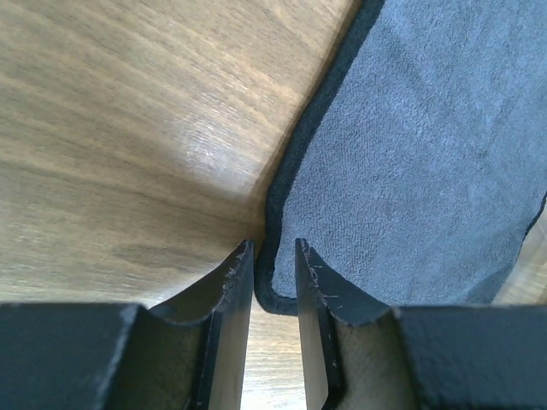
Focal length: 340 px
For alignment with the grey towel at (419, 188), would you move the gripper left or right?
1: right 2: left
1: right
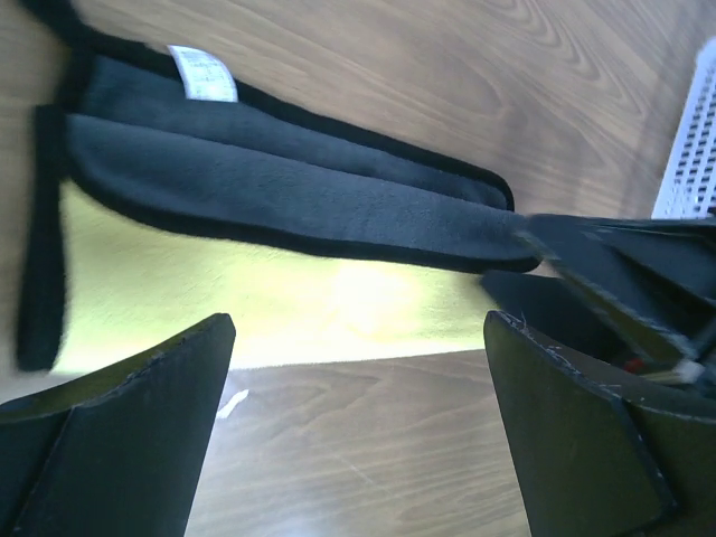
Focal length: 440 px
For alignment with the small white tag at (207, 78), would you move the gripper left or right?
1: right 2: left
2: left
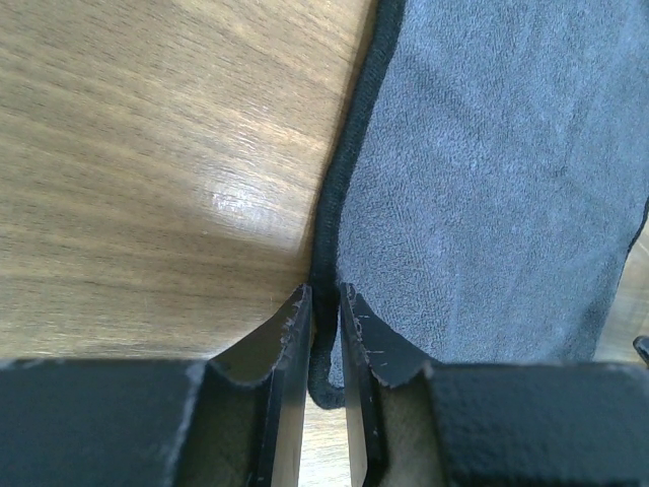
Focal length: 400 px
For alignment with the grey towel at (483, 225), would you move the gripper left or right?
1: left 2: right
2: right
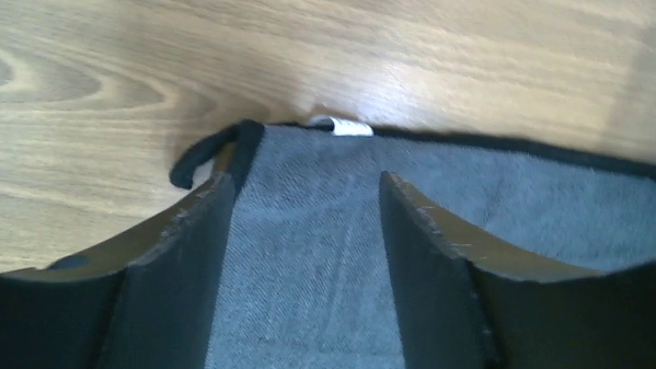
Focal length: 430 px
For alignment with the small white tag at (343, 128), would you move the gripper left or right?
1: left 2: right
2: right
